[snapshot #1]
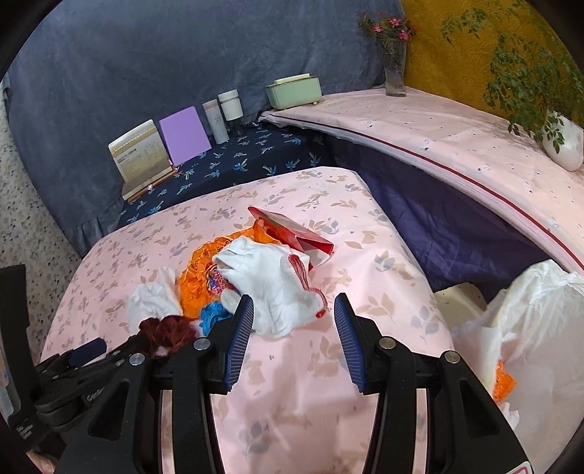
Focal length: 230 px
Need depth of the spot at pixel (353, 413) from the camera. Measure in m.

0.124 m

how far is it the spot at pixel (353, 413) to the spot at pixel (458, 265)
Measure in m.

0.563 m

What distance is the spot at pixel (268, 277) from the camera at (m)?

0.194 m

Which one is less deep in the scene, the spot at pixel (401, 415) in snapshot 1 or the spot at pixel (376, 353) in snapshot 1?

The spot at pixel (401, 415) in snapshot 1

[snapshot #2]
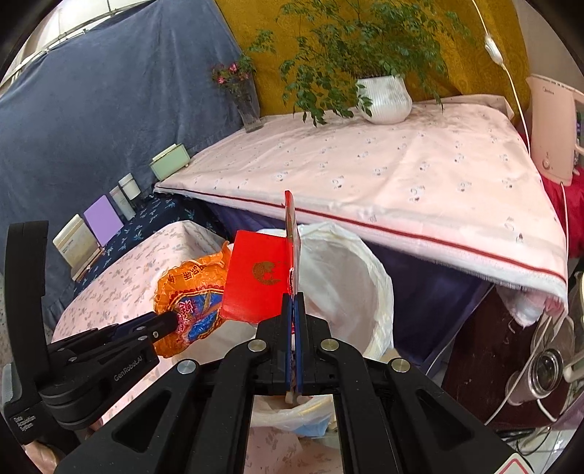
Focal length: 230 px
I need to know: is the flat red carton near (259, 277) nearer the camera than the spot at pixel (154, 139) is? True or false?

True

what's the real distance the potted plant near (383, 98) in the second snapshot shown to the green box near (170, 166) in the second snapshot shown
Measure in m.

0.912 m

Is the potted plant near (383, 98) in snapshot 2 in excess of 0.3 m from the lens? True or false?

True

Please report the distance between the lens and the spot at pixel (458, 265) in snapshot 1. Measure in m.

0.501 m

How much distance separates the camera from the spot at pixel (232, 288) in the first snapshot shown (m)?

0.195 m

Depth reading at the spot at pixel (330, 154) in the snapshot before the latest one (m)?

0.722 m

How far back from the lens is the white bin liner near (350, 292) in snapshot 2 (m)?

0.315 m

